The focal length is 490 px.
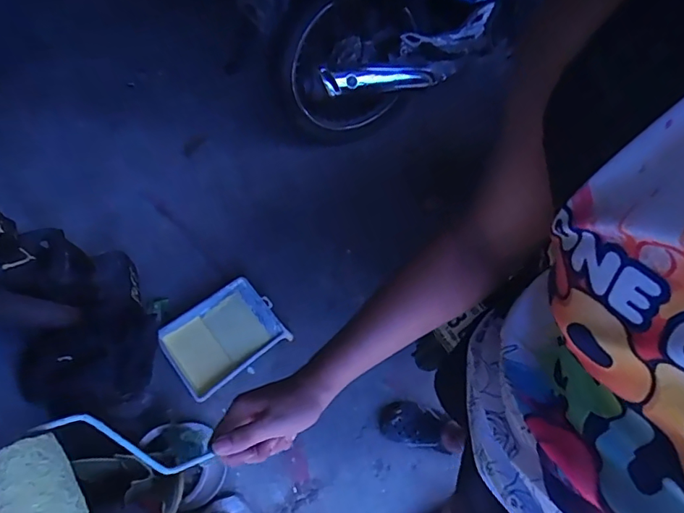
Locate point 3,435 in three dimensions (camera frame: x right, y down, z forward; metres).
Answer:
(-0.757, 0.402, 1.063)

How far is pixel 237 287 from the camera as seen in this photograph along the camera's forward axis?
1.48 meters

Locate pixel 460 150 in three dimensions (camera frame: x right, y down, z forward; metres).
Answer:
(0.414, -0.373, 1.730)

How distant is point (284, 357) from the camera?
156.0cm

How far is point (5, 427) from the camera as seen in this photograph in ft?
3.51

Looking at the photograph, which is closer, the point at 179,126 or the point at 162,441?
the point at 162,441

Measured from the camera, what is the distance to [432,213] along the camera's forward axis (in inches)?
70.84

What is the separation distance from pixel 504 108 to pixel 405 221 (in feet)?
1.66

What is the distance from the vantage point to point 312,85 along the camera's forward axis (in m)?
1.31

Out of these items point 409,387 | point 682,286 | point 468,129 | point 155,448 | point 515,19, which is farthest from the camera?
point 468,129

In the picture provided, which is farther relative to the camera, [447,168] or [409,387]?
[447,168]

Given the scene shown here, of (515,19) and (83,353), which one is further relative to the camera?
(515,19)

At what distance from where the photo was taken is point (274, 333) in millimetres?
1442

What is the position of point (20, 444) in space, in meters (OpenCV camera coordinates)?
(-0.250, 0.147, 0.370)

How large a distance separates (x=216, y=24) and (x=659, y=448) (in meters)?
1.30

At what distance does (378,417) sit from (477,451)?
81.0 cm

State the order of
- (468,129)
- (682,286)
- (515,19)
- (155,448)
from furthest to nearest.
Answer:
(468,129), (515,19), (155,448), (682,286)

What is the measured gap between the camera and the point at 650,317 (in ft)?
0.82

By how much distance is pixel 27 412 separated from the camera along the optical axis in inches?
43.28

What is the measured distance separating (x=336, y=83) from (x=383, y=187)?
529mm

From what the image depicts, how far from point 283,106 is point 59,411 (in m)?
1.06

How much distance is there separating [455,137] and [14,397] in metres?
1.50

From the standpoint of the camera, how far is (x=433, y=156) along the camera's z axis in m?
1.74
